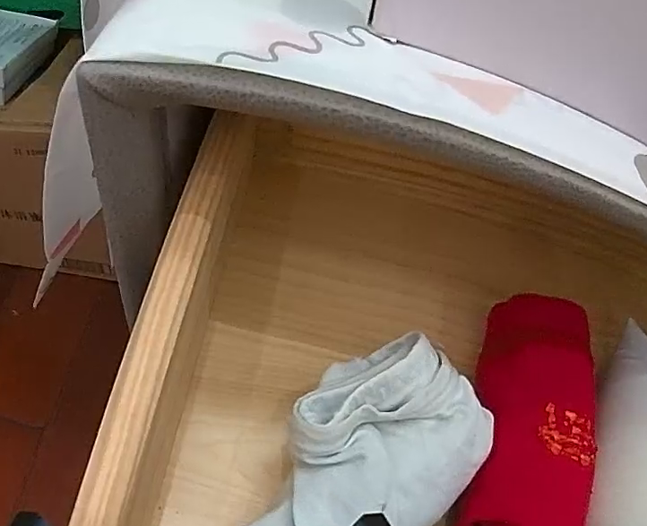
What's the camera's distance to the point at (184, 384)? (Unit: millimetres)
224 millimeters
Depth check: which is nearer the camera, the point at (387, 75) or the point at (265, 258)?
the point at (387, 75)
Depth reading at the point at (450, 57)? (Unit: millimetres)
196 millimeters
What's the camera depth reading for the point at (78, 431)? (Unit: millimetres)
536 millimeters
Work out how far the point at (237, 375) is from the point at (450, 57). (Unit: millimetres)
172 millimeters
